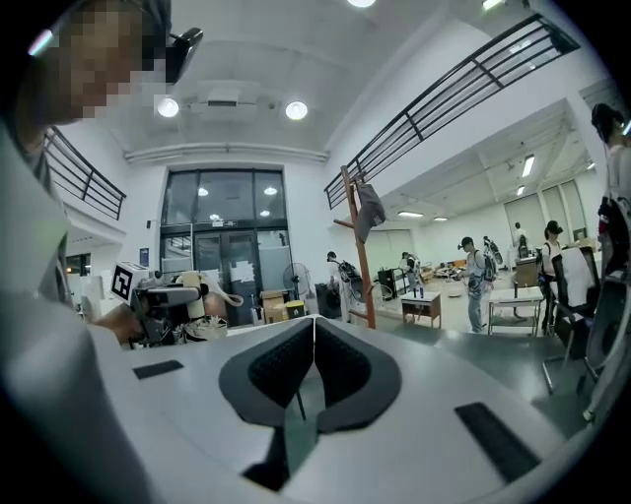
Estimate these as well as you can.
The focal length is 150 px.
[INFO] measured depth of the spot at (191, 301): 0.22 m.
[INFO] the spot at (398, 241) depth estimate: 5.57 m.
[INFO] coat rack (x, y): (360, 246)
